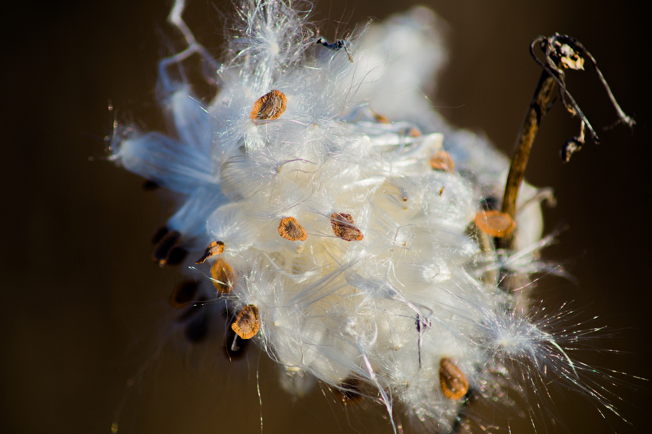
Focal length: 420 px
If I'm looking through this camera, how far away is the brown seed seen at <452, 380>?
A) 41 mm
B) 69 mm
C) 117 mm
B
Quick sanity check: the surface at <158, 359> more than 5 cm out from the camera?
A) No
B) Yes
B
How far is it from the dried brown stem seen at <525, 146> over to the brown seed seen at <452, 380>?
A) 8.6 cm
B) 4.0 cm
B
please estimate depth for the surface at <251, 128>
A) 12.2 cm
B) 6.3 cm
B
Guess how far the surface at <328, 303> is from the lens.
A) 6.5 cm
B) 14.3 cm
A
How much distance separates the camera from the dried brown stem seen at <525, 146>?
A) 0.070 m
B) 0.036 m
A
